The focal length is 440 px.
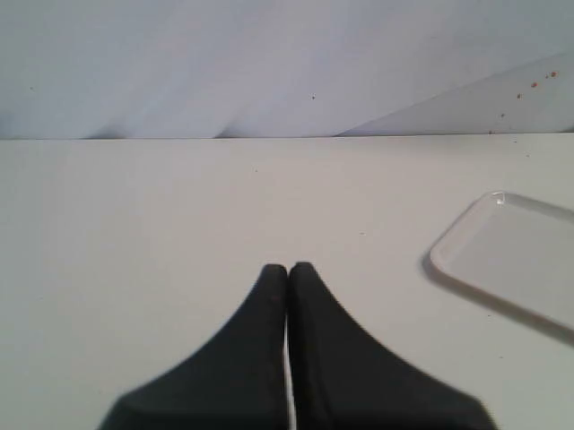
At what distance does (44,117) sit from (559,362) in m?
0.73

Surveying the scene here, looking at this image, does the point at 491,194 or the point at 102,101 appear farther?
the point at 102,101

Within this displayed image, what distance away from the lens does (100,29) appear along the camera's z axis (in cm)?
61.2

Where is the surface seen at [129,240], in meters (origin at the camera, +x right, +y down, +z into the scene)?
(-0.168, 0.049, 0.476)

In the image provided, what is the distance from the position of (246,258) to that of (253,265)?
0.01m

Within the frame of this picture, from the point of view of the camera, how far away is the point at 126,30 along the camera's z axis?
61.3cm

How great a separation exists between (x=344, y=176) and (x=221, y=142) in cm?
22.0

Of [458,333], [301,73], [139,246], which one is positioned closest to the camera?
[458,333]

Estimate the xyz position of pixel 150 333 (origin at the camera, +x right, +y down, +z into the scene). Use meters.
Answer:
(-0.110, 0.113, 0.361)

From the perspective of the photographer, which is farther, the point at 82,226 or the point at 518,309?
the point at 82,226

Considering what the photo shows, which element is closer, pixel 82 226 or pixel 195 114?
pixel 82 226

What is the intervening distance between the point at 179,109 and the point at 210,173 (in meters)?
0.14

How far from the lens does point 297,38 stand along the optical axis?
62.5cm

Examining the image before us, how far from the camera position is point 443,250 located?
1.444 ft

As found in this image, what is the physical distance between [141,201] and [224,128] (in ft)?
0.70

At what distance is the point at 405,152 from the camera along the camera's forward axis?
649mm

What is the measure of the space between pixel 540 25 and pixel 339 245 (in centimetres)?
43.7

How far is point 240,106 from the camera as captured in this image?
68.5 cm

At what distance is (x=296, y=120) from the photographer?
0.70m

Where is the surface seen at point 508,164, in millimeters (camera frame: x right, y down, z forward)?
(304, -42, 610)

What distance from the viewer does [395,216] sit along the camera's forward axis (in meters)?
0.50

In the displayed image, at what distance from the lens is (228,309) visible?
38.1 centimetres

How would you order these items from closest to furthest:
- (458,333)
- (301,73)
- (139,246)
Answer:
(458,333) → (139,246) → (301,73)
